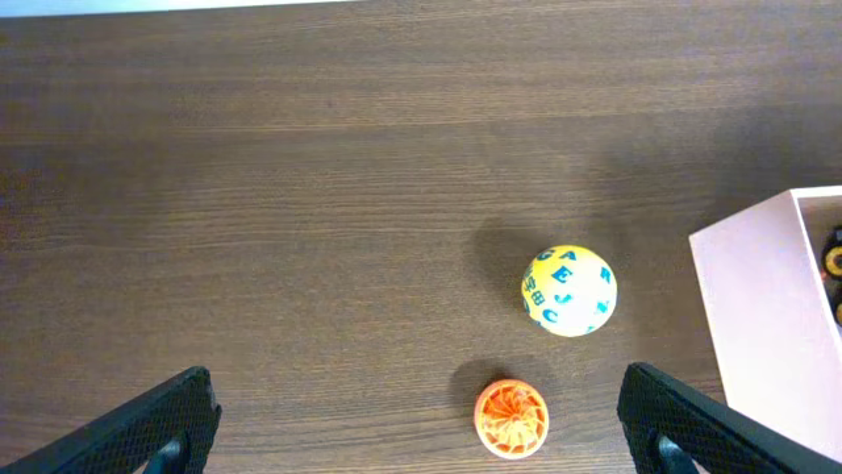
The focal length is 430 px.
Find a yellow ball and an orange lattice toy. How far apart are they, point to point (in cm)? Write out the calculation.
Yellow ball: at (569, 287), depth ≈ 28.9 cm
Orange lattice toy: at (509, 412), depth ≈ 29.9 cm
Difference in the image plane ≈ 9.7 cm
Depth difference = 29.9 − 28.9 = 1.0 cm
Straight-line distance = √(difference in the image plane² + depth difference²) = √(9.7² + 1.0²) = 9.8 cm
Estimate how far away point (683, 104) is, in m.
0.400
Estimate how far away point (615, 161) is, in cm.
38.4
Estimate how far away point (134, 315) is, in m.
0.347
